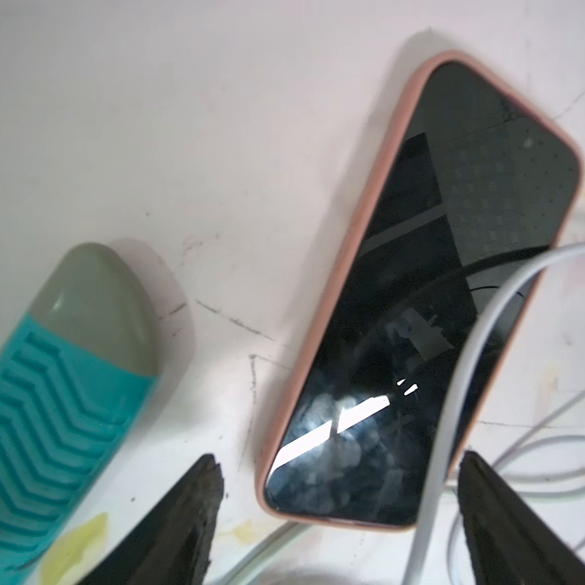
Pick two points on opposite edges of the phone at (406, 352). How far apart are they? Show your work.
True span ≈ 14.6 cm
Endpoints: (338, 524), (511, 88)
Span in pixels = √((511 − 338)² + (524 − 88)²) = 469 px
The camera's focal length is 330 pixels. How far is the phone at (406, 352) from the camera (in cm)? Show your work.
Depth = focal length × true span / span in pixels = 330 × 14.6 / 469 = 10.3 cm
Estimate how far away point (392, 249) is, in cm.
9.9
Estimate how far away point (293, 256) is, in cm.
10.0
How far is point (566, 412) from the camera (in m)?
0.17
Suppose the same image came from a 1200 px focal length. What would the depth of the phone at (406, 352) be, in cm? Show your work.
Depth = focal length × true span / span in pixels = 1200 × 14.6 / 469 = 37.4 cm
